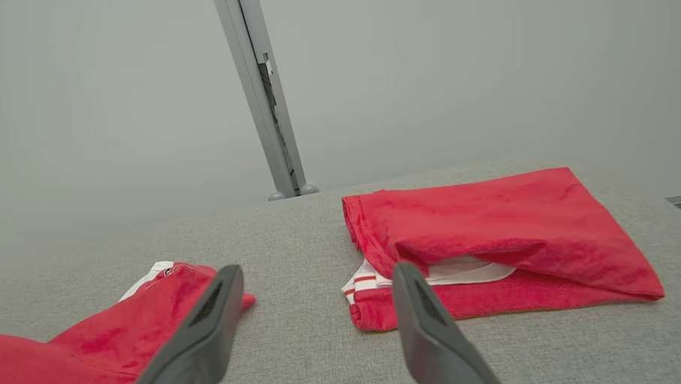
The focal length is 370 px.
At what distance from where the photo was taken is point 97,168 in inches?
30.31

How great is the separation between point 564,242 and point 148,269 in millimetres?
395

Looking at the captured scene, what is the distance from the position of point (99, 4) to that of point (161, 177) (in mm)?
325

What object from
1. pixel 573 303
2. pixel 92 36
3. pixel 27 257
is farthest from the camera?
pixel 92 36

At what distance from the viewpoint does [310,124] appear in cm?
75.7

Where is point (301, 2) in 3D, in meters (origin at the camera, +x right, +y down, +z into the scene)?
(-0.069, -0.325, 0.683)

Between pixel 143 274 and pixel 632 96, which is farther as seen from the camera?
pixel 632 96

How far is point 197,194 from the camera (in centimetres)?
79.9

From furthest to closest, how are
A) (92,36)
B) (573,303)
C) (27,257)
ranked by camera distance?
1. (92,36)
2. (27,257)
3. (573,303)

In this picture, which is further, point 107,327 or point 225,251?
point 225,251

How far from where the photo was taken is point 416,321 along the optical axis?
9.2cm

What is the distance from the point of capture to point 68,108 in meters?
0.724

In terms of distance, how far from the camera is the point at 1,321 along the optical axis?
347 millimetres

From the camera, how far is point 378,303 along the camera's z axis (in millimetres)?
269

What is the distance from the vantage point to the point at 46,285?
0.393 metres

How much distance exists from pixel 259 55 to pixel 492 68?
16.77 inches

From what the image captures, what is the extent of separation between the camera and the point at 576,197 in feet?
1.119

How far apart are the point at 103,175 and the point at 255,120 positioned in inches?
14.32

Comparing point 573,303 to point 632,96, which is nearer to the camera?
point 573,303

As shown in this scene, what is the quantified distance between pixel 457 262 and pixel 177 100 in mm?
645

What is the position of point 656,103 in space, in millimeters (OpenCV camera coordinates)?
(593, -164, 746)

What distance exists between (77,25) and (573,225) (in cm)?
82.7

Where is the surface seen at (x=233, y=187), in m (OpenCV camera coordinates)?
(-0.234, -0.009, 0.797)
